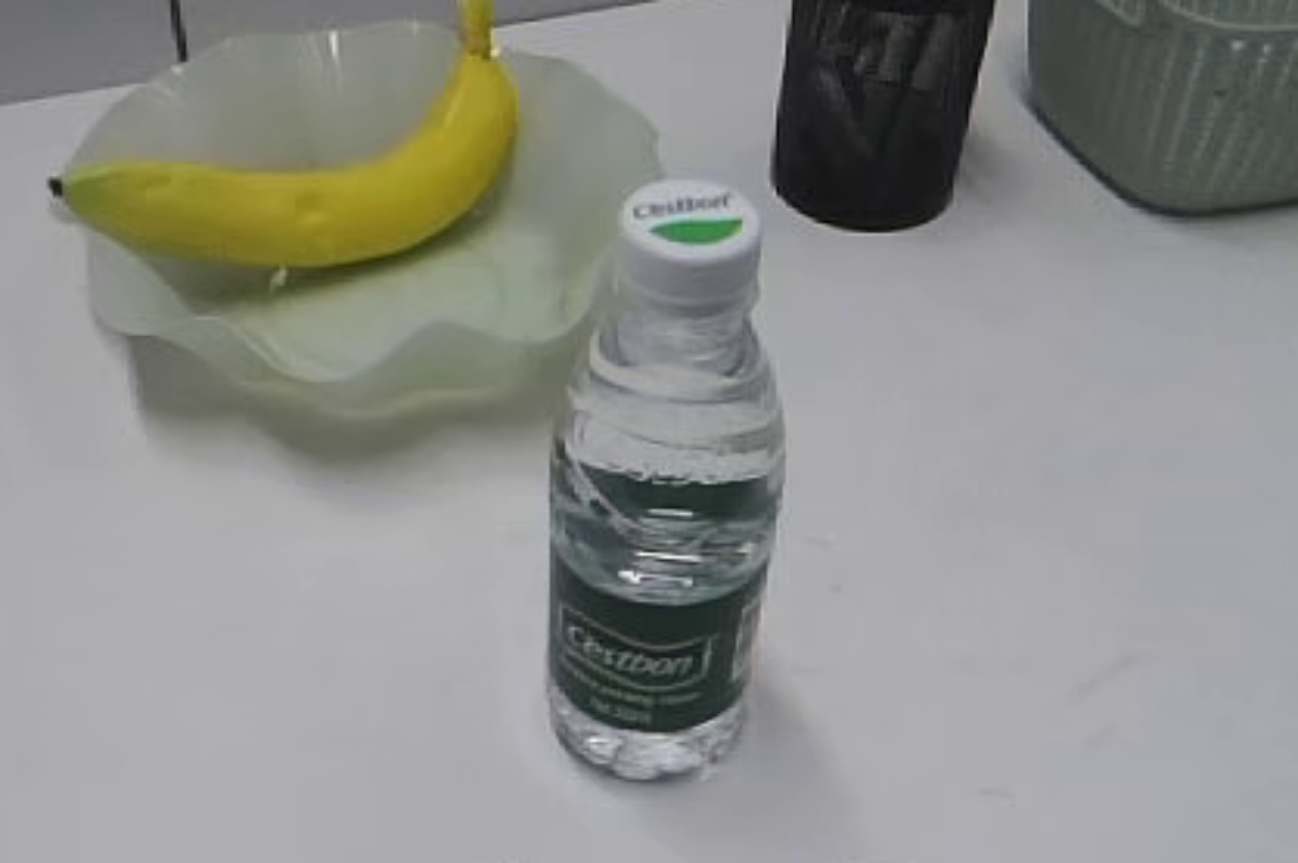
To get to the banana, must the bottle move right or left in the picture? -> left
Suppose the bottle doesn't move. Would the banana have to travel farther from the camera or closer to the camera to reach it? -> closer
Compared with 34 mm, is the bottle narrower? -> No.
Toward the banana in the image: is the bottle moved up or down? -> up
